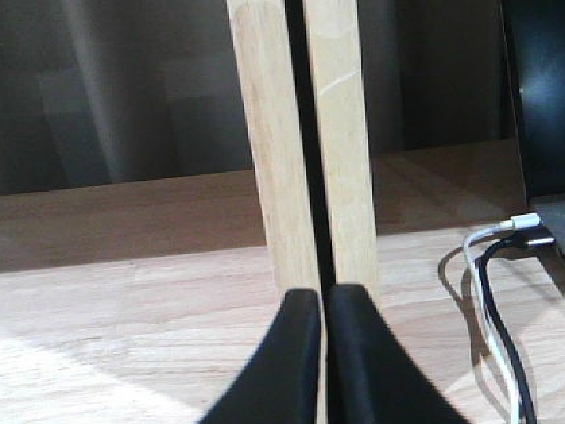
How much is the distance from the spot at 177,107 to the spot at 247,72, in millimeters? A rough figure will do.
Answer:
~459 millimetres
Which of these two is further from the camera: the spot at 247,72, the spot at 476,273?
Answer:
The spot at 476,273
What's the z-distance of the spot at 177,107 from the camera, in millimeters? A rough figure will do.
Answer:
~632 millimetres
